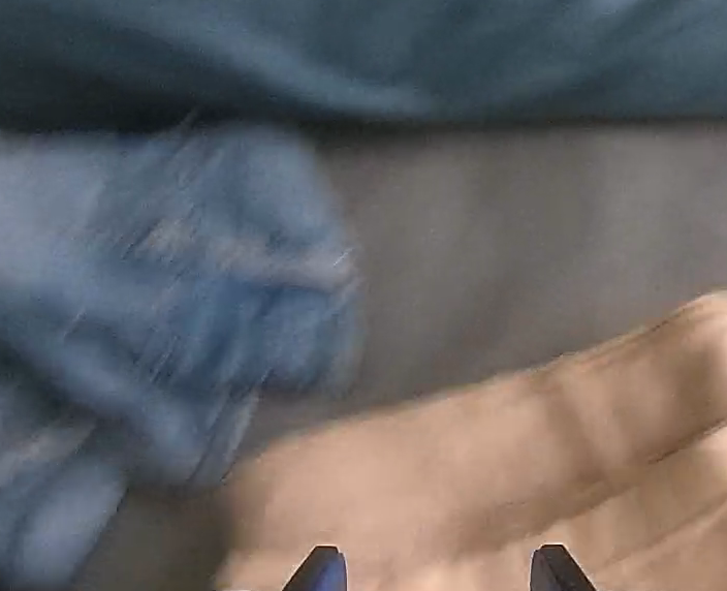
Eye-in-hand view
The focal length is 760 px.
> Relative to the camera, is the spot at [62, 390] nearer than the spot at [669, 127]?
yes
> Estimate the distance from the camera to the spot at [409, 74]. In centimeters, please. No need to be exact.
roughly 32 cm
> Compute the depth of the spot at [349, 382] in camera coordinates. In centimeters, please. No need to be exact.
roughly 27 cm
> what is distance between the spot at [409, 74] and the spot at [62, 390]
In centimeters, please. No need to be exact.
roughly 19 cm
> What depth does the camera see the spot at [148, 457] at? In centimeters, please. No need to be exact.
roughly 25 cm
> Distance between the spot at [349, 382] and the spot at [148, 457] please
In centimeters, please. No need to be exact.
roughly 7 cm
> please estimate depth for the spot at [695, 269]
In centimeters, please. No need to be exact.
roughly 27 cm
